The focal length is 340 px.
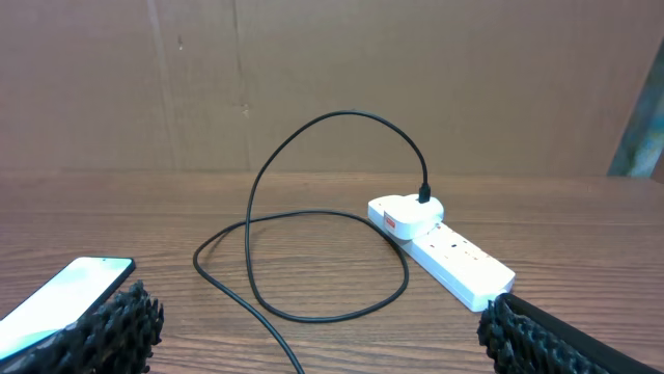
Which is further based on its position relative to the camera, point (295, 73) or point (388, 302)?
point (295, 73)

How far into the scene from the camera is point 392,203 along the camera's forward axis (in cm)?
42.5

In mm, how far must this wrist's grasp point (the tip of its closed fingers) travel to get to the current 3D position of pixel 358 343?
229

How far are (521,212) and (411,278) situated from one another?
24.2 cm

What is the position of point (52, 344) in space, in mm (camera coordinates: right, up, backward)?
(-53, -30, -63)

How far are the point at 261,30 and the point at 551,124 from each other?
51.8 cm

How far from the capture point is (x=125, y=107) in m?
0.604

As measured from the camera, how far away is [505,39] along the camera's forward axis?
0.529 m

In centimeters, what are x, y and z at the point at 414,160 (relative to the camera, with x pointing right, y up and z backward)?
(15.8, 4.7, -62.5)

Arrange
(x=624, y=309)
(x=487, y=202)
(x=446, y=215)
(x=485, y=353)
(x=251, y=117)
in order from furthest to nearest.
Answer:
(x=251, y=117) → (x=487, y=202) → (x=446, y=215) → (x=624, y=309) → (x=485, y=353)

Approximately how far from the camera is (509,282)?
1.091 feet

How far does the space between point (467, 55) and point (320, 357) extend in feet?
1.629

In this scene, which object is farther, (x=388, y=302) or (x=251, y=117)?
(x=251, y=117)

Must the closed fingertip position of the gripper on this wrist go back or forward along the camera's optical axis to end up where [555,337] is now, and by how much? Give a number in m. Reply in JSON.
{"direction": "back", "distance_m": 0.024}

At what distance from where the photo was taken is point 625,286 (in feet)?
1.173

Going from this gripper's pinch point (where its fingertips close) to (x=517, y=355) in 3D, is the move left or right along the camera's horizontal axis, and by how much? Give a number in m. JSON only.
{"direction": "right", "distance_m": 0.048}

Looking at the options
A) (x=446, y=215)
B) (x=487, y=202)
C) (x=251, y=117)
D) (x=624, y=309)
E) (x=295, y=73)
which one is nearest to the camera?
(x=624, y=309)

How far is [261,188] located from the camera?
0.574 meters

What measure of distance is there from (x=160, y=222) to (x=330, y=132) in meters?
0.313

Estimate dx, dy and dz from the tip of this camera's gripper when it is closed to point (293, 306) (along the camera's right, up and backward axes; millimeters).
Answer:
(-36, -86, -241)

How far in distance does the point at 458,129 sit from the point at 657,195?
0.332 meters

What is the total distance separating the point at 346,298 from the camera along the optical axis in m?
0.345

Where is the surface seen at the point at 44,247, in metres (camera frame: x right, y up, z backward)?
(-0.366, -0.080, -0.428)

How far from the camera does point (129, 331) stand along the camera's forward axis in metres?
0.080

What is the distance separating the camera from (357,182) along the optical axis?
592mm

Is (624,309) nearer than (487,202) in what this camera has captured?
Yes

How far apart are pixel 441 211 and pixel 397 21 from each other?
31.1 centimetres
